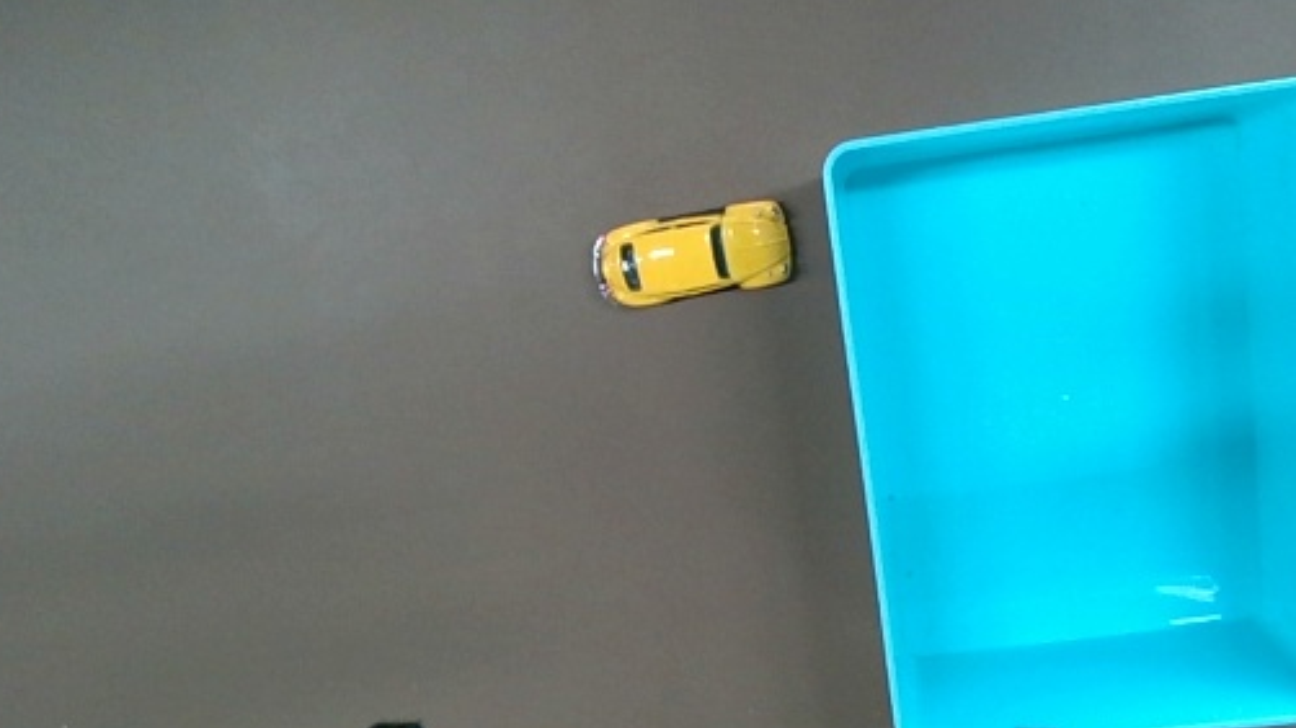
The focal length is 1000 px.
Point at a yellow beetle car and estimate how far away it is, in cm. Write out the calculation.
Position in the image: (659, 262)
Endpoints: (594, 270), (788, 239)
Apparent size = √((788 − 594)² + (270 − 239)²) = 196 px
Actual size ≈ 11.0 cm
Depth = focal length × actual size / apparent size = 1000 × 11.0 / 196 = 56.1 cm
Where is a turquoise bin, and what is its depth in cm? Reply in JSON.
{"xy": [1101, 300], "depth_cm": 56.5}
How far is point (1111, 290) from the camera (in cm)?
56.3
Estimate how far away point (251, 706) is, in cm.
63.5
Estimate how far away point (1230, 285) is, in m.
0.56
